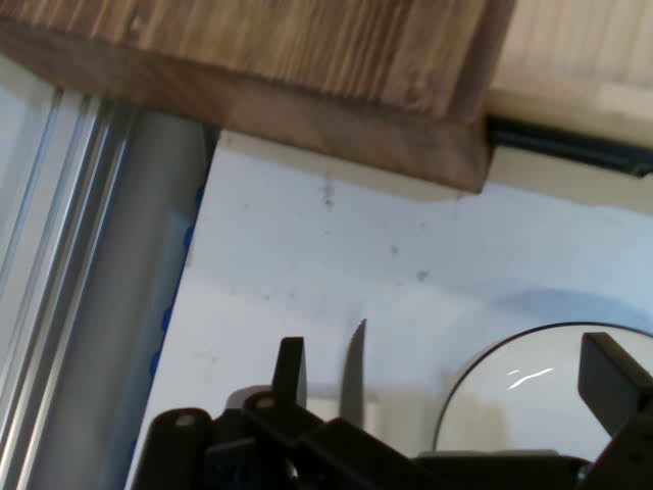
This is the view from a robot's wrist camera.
(1) Please tell me the depth of the spot at pixel (x=580, y=29) as seen from the camera. Give it in cm. Just the number.
Solution: 31.3
(2) Please tell me the depth of the spot at pixel (x=530, y=302) as seen from the camera. Give it in cm. Just the number.
Solution: 40.4
(3) Please tell me the depth of the spot at pixel (x=77, y=179) as seen from the camera. Give it in cm. Just the number.
Solution: 53.2
(4) Please tell me the depth of the spot at pixel (x=48, y=53) as seen from the camera. Give it in cm. Just the number.
Solution: 44.3
(5) Please tell me the depth of the spot at pixel (x=346, y=231) as seen from the camera. Give it in cm. Just the number.
Solution: 44.7
(6) Please tell me the depth of the spot at pixel (x=408, y=76) as seen from the camera. Give it in cm. Just the number.
Solution: 31.2
